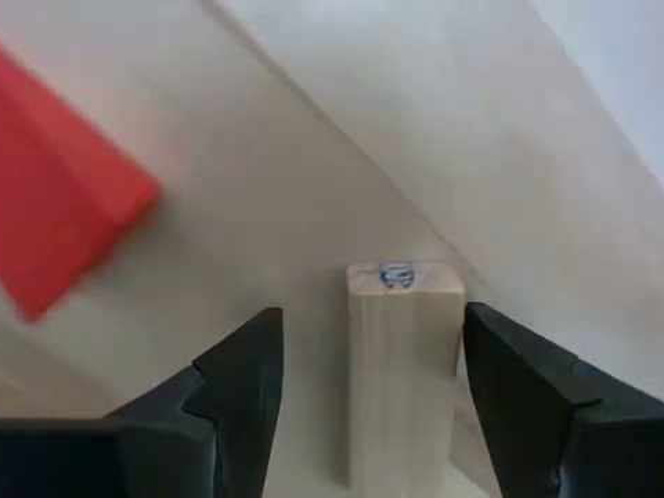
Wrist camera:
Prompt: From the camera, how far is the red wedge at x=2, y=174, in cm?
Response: 8.5

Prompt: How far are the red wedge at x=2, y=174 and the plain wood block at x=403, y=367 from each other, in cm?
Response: 9.5

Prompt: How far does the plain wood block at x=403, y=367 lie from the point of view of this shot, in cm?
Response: 10.7

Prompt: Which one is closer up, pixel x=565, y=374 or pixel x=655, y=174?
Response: pixel x=565, y=374

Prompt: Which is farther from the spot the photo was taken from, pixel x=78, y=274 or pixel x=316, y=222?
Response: pixel x=316, y=222

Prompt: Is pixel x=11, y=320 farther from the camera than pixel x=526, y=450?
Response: Yes

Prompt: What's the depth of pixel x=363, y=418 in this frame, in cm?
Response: 11.3

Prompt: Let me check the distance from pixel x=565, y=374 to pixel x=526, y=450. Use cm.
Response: 1.6

